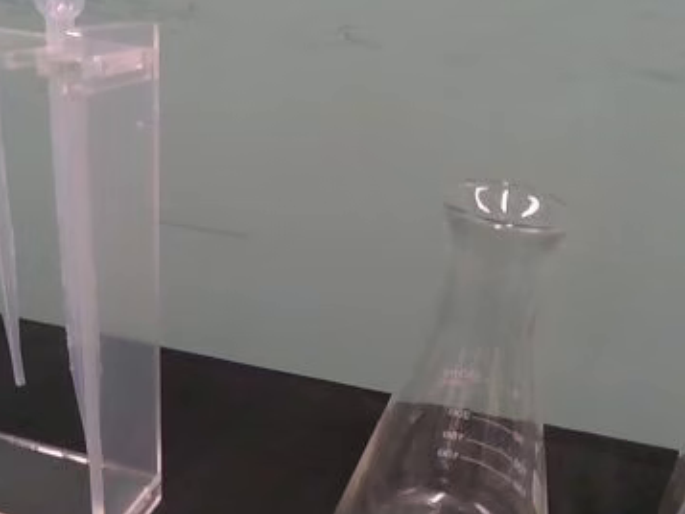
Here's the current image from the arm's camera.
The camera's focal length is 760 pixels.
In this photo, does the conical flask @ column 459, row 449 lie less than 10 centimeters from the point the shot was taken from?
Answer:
no
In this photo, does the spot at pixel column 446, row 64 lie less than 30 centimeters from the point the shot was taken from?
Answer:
no
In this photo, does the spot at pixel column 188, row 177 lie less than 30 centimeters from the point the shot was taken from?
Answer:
no
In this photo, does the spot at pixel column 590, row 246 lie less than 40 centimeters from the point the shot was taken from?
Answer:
no
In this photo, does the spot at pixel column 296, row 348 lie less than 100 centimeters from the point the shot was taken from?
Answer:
yes
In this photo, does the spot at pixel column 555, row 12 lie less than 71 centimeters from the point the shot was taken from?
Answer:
yes
